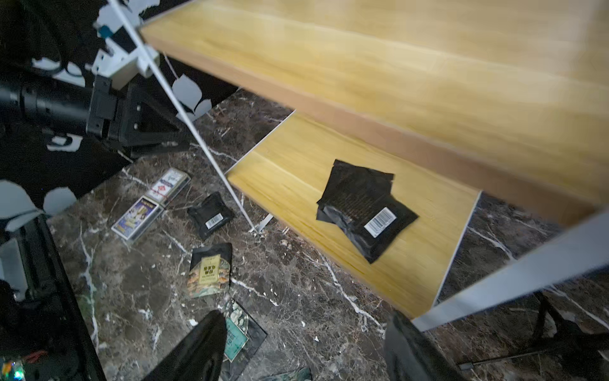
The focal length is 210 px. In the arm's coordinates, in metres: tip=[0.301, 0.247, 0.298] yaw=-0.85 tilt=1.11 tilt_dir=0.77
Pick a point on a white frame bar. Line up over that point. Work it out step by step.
White frame bar: pixel (511, 284)
Where the gripper would land: (320, 354)
Offset right in the picture ≈ 0.089 m
Offset up in the picture ≈ 0.010 m
Picture right, in the arm's axes = (cos(yaw), sin(yaw)) = (cos(-0.85), sin(-0.85)) = (0.660, -0.751)
Picture up, in the arm's axes = (-sin(yaw), cos(yaw)) = (0.751, 0.660)
Move = offset right × picture right + offset up × picture up = 0.089 × (0.660, -0.751) + 0.010 × (0.751, 0.660) = (0.066, -0.060) m
New position = tip + move = (0.301, 0.247) + (0.066, -0.060) = (0.367, 0.187) m
Distance to move = √(0.066² + (-0.060)²) = 0.089 m
Lined up already (within 0.02 m)? 0.089 ≥ 0.02, so no
